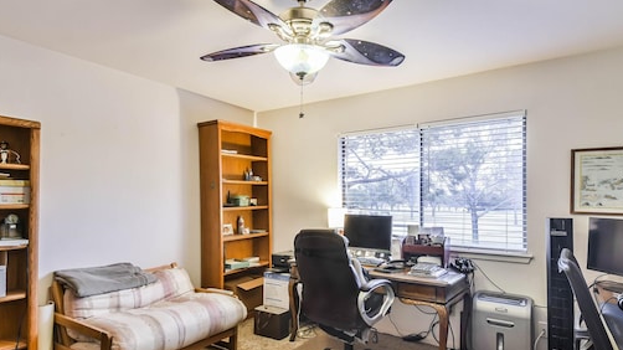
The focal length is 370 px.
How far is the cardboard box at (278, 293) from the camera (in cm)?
367.0
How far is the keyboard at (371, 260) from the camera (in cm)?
339.7
